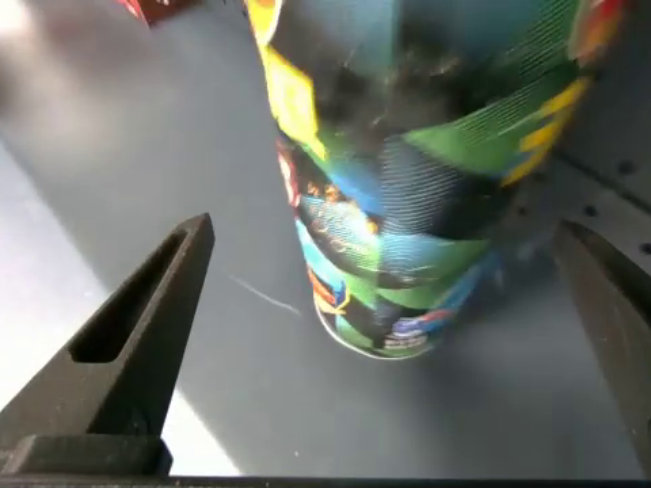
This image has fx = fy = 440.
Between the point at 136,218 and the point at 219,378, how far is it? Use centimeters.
About 10.8 centimeters
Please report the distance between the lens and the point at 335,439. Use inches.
About 7.1 inches
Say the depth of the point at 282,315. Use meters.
About 0.214 meters
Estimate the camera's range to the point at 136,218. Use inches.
About 10.1 inches
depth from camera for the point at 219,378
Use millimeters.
About 202 millimeters
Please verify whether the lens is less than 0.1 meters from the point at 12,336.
No
